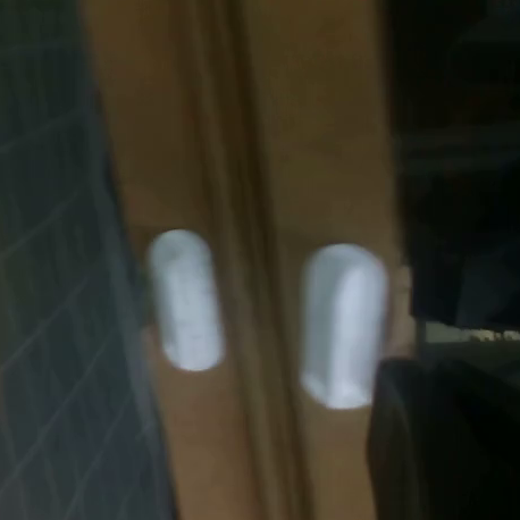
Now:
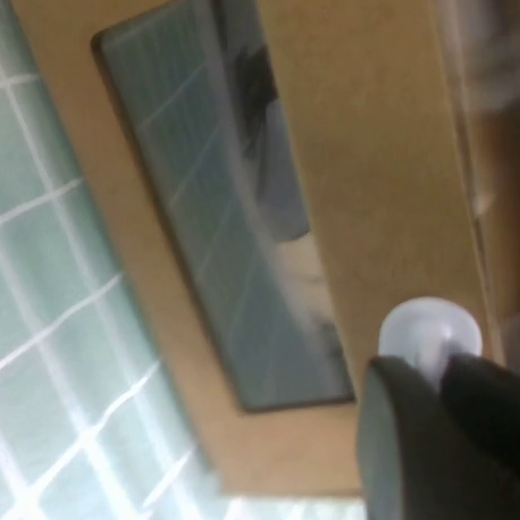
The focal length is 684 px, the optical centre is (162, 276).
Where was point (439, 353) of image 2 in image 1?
moved
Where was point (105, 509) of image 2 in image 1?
out of view
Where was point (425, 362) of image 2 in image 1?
moved
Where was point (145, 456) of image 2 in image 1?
out of view
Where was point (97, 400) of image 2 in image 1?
out of view
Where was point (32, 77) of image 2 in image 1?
out of view
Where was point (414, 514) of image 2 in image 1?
on the gripper
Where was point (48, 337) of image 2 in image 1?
out of view
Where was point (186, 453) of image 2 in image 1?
out of view
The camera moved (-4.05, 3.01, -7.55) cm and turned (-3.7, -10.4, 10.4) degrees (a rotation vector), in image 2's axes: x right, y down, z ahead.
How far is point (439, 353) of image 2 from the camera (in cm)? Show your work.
Same point in image 1: it moved, so can't triangulate
Depth ≈ 12.1 cm
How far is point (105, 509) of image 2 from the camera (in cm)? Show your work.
Same point in image 1: out of view, so can't triangulate
Depth ≈ 29.3 cm
